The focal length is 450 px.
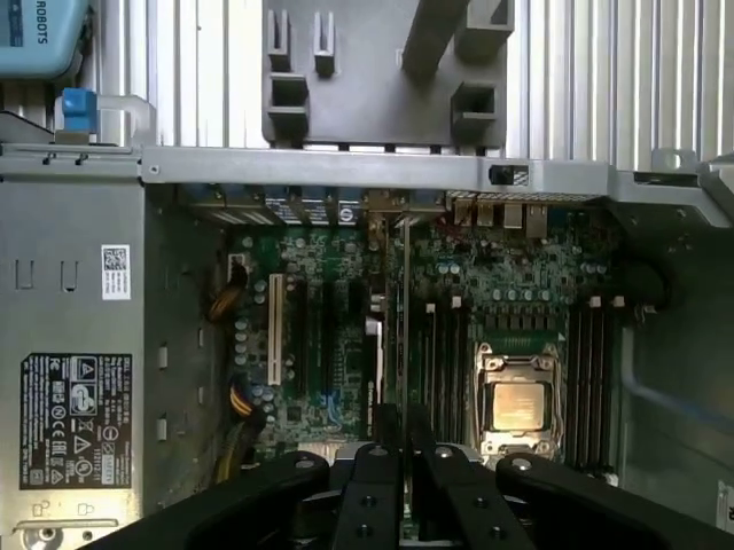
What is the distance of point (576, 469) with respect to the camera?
14.80 inches

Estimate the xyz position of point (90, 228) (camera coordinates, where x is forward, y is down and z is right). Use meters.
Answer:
(0.208, -0.024, -0.129)

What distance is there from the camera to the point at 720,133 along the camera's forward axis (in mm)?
406

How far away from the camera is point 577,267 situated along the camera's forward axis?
37.7 cm

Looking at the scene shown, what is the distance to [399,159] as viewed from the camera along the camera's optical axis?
214 mm

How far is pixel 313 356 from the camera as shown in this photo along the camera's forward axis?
364 millimetres

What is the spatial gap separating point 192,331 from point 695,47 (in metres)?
0.490

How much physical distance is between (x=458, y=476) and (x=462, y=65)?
366 mm

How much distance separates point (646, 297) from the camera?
1.153ft

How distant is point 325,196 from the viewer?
9.68 inches

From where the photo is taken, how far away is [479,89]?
1.146 ft

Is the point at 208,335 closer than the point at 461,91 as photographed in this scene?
Yes

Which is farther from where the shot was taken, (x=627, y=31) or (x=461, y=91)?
(x=627, y=31)

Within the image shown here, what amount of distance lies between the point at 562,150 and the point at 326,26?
22.6 cm

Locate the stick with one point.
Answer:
[404, 322]

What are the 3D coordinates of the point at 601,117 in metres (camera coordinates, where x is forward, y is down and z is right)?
(0.399, -0.145, 0.210)

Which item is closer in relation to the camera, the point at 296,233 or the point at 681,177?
the point at 681,177

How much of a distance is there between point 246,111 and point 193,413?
0.793ft
